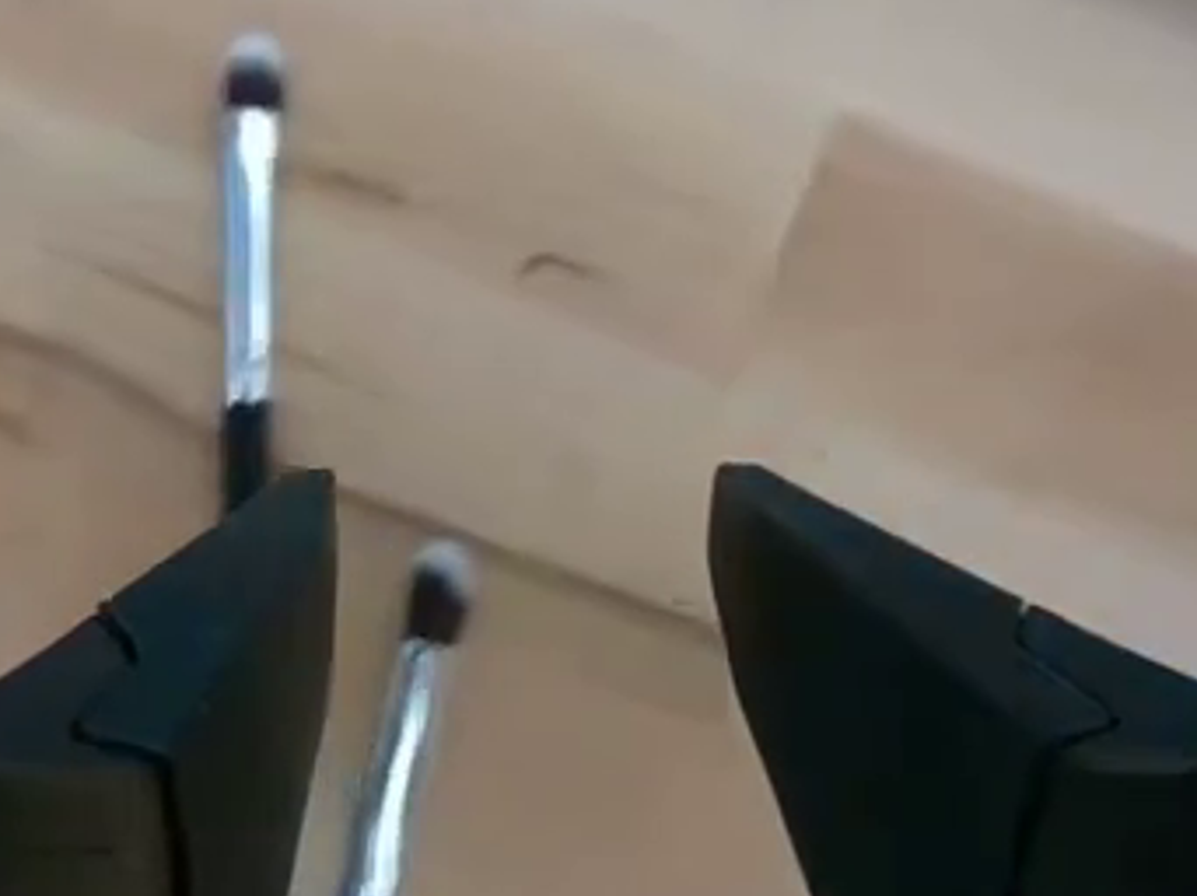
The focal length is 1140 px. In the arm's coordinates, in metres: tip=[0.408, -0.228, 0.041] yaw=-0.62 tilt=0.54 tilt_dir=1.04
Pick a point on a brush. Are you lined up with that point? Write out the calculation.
Brush: pixel (442, 582)
Going straight down, the gripper lands at: (537, 524)
Offset right in the image ≈ -0.013 m
Offset up in the image ≈ -0.008 m
Image right, in the arm's axes = (cos(yaw), sin(yaw)) = (cos(-0.62), sin(-0.62)) = (0.814, -0.581)
Image up, in the arm's axes = (-sin(yaw), cos(yaw)) = (0.581, 0.814)
Move = offset right × image right + offset up × image up = -0.013 × (0.814, -0.581) + (-0.008) × (0.581, 0.814) = (-0.015, 0.001) m
Goal = tip + move = (0.408, -0.228) + (-0.015, 0.001) = (0.393, -0.227) m
Distance to move = √((-0.015)² + 0.001²) = 0.015 m
Lined up (within 0.02 m)? 0.015 < 0.02, so yes
